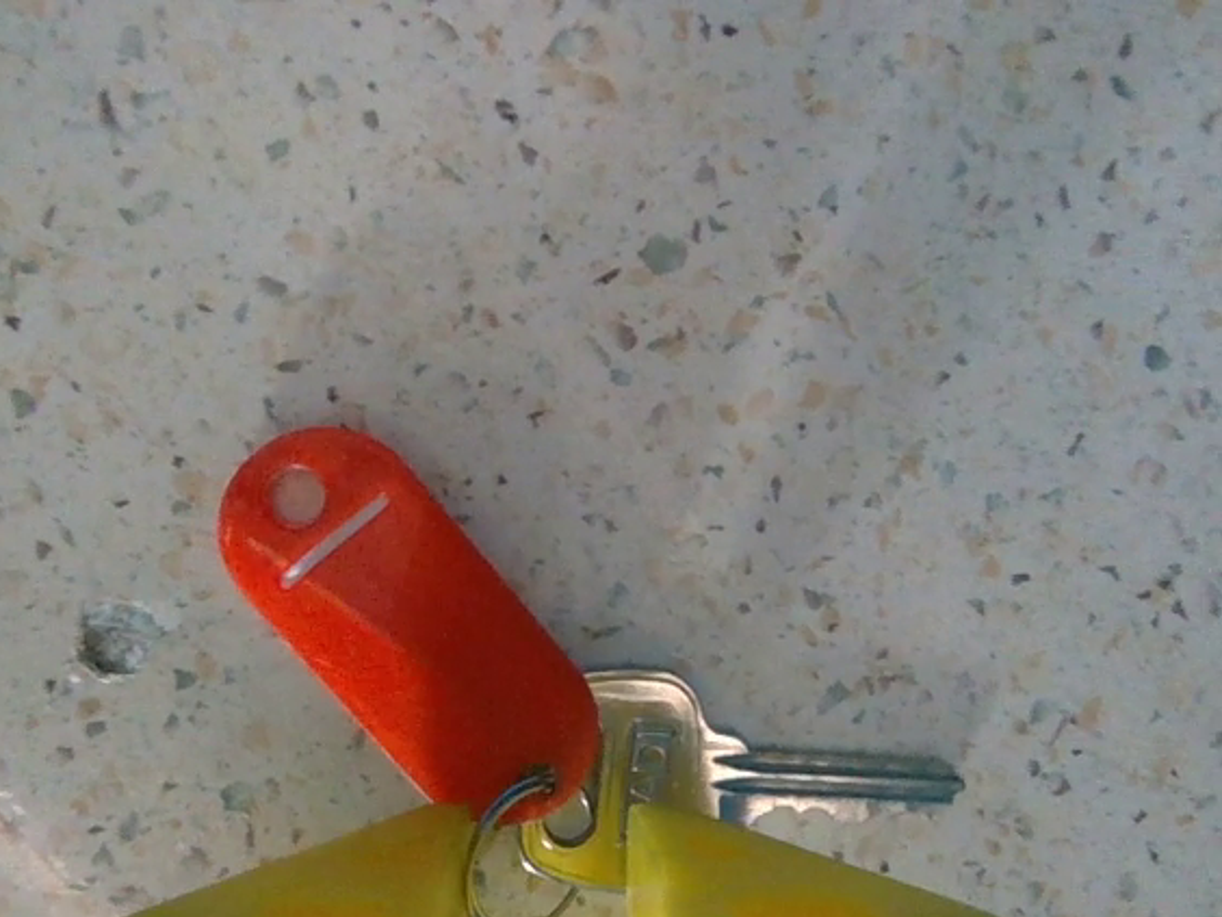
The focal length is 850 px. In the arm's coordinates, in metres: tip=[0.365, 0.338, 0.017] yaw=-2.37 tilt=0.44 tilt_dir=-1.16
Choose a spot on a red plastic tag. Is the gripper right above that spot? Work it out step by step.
Red plastic tag: pixel (408, 629)
Where the gripper would land: (545, 835)
Error right in the image ≈ -0.015 m
Error up in the image ≈ 0.025 m
Image right, in the arm's axes = (cos(yaw), sin(yaw)) = (cos(-2.37), sin(-2.37)) = (-0.717, -0.697)
Image up, in the arm's axes = (-sin(yaw), cos(yaw)) = (0.697, -0.717)
Move = error right × image right + error up × image up = -0.015 × (-0.717, -0.697) + 0.025 × (0.697, -0.717) = (0.028, -0.007) m
Target = tip + move = (0.365, 0.338) + (0.028, -0.007) = (0.393, 0.331) m
Distance to move = √(0.028² + (-0.007)²) = 0.029 m
Lined up (within 0.02 m)? 0.029 ≥ 0.02, so no
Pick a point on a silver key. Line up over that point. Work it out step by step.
Silver key: pixel (750, 770)
Where the gripper would land: (545, 835)
Error right in the image ≈ 0.025 m
Error up in the image ≈ 0.005 m
Image right, in the arm's axes = (cos(yaw), sin(yaw)) = (cos(-2.37), sin(-2.37)) = (-0.717, -0.697)
Image up, in the arm's axes = (-sin(yaw), cos(yaw)) = (0.697, -0.717)
Move = error right × image right + error up × image up = 0.025 × (-0.717, -0.697) + 0.005 × (0.697, -0.717) = (-0.014, -0.021) m
Target = tip + move = (0.365, 0.338) + (-0.014, -0.021) = (0.351, 0.317) m
Distance to move = √((-0.014)² + (-0.021)²) = 0.025 m
Lined up to begin with (within 0.02 m)? 0.025 ≥ 0.02, so no
